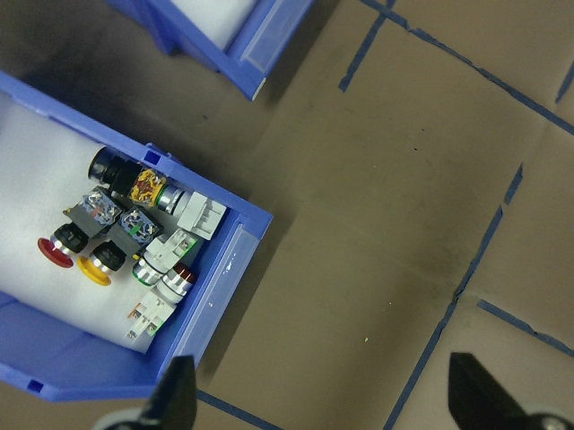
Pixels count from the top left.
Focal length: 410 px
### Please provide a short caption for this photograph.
Blue bin holding push-button switch components

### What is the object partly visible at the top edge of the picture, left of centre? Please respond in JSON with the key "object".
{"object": "blue plastic bin"}

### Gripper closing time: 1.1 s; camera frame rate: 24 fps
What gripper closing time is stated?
The stated gripper closing time is 1.1 s.

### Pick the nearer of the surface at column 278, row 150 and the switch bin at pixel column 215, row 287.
switch bin at pixel column 215, row 287

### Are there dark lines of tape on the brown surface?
Yes, there are.

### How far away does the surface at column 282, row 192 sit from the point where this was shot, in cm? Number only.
46.1

